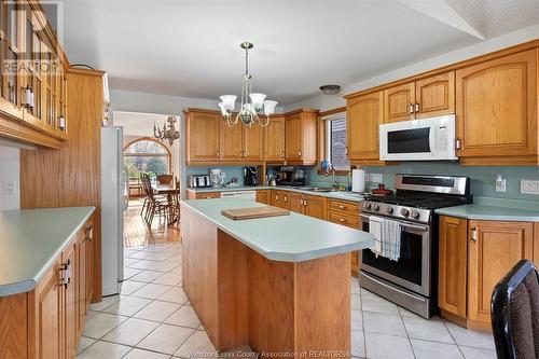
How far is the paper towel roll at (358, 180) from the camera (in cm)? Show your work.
Edge pixels: (358, 168), (358, 192)
Physical span ≈ 31.3 cm
Apparent span = 192 − 168 = 24 px
Focal length ≈ 310 px
Depth = focal length × physical span / apparent span = 310 × 31.3 / 24 = 404.3 cm
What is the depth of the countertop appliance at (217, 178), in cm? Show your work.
Edge pixels: (216, 168), (216, 186)
Physical span ≈ 30.5 cm
Apparent span = 186 − 168 = 18 px
Depth = focal length × physical span / apparent span = 310 × 30.5 / 18 = 525.3 cm
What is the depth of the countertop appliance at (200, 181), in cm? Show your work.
Edge pixels: (188, 181), (210, 180)
Physical span ≈ 35.3 cm
Apparent span = √((210 − 188)² + (181 − 180)²) = 22 px
Depth = focal length × physical span / apparent span = 310 × 35.3 / 22 = 497.4 cm
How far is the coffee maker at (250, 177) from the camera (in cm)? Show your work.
Edge pixels: (250, 166), (250, 186)
Physical span ≈ 35.7 cm
Apparent span = 186 − 166 = 20 px
Depth = focal length × physical span / apparent span = 310 × 35.7 / 20 = 553.4 cm
